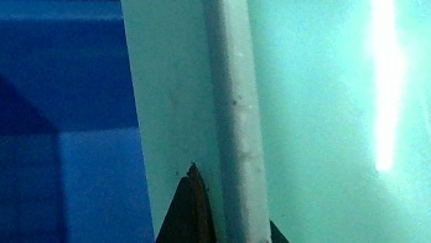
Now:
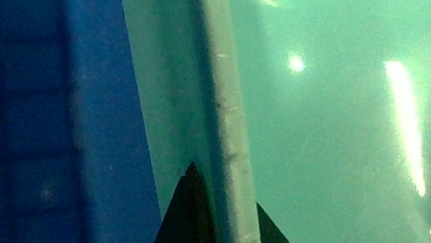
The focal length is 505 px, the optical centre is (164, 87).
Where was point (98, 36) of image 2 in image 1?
[81, 195]
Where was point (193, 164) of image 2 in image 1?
on the gripper
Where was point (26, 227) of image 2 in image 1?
out of view
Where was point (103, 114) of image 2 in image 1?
out of view
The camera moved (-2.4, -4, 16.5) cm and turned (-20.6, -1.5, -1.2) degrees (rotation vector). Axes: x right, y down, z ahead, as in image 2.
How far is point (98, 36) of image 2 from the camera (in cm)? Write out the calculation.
In image 1: (81, 195)
Lens distortion: small
With the camera's turn undone = (81, 195) rotated by (20.6, 1.5, 1.2) degrees = (95, 10)
Disparity in y = 10 - 36 = -26 px
Pixels from centre = 10 - 87 = -77 px
Depth = (focal length · move down - pixels from centre · move ahead) / disparity = (505 · (-4) - (-77) · 16.5) / (-26) = (-2020 - (-1270.5)) / (-26) = -749.5 / (-26) = 28.8 cm
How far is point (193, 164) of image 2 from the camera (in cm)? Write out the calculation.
In image 1: it moves with the camera, so can't triangulate
Depth ≈ 8.8 cm
